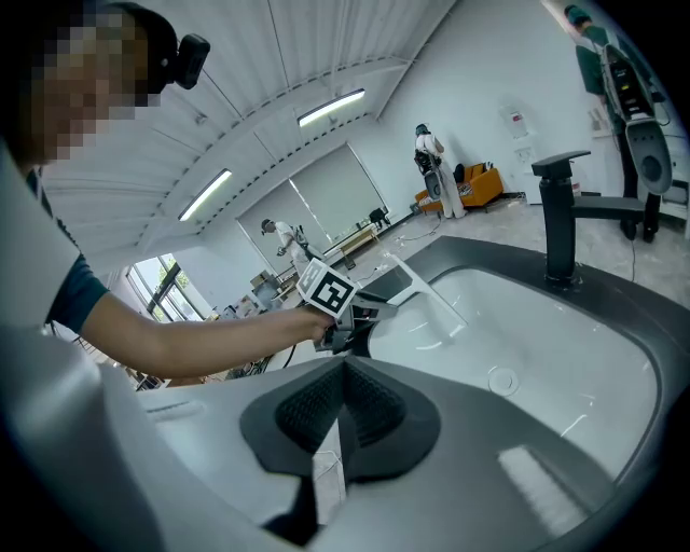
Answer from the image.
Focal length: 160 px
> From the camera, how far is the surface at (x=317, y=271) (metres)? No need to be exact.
Close to 0.26 metres.
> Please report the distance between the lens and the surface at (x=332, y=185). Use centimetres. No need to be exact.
Estimated at 393 centimetres.
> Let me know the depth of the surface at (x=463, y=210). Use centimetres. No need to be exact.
Depth: 234 centimetres.
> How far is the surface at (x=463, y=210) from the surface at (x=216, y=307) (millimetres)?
Roughly 6459 millimetres.
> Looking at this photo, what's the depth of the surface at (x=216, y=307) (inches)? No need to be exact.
161 inches, roughly.
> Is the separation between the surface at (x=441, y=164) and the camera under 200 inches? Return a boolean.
true
